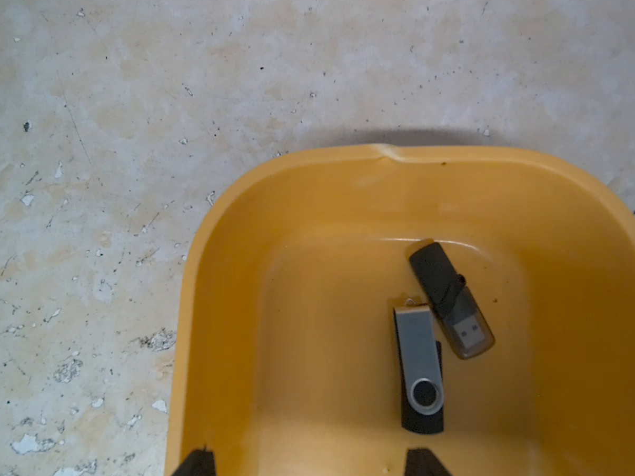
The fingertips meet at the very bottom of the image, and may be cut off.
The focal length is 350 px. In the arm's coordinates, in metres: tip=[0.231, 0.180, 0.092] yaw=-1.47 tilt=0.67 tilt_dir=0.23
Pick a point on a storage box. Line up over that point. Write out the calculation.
Storage box: pixel (597, 353)
Going straight down, the gripper lands at: (319, 416)
Offset right in the picture ≈ 0.108 m
Offset up in the picture ≈ 0.029 m
Picture right, in the arm's axes = (cos(yaw), sin(yaw)) = (cos(-1.47), sin(-1.47)) = (0.101, -0.995)
Picture up, in the arm's axes = (-sin(yaw), cos(yaw)) = (0.995, 0.101)
Move = offset right * picture right + offset up * picture up = 0.108 * (0.101, -0.995) + 0.029 * (0.995, 0.101) = (0.040, -0.105) m
Target = tip + move = (0.231, 0.180) + (0.040, -0.105) = (0.271, 0.075) m
Length of the move = sqrt(0.040^2 + (-0.105)^2) = 0.112 m
Lined up already (within 0.02 m)? 0.112 >= 0.02, so no
